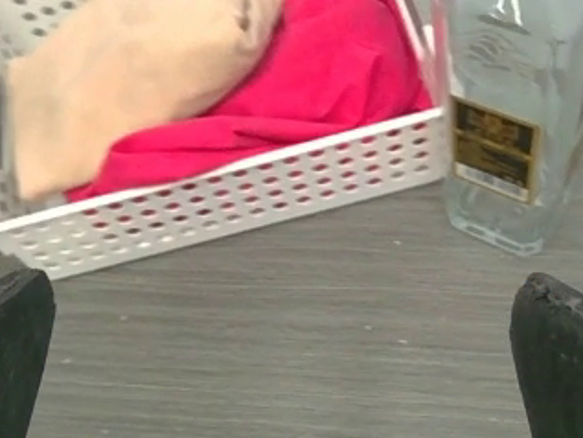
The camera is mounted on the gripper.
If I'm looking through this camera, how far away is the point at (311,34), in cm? 47.8 cm.
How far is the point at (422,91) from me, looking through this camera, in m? 0.484 m.
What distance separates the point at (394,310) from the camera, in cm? 46.9 cm.
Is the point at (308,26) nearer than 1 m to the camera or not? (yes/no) Yes.
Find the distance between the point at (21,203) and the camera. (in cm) 50.9 cm.
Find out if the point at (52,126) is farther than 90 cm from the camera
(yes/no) No.
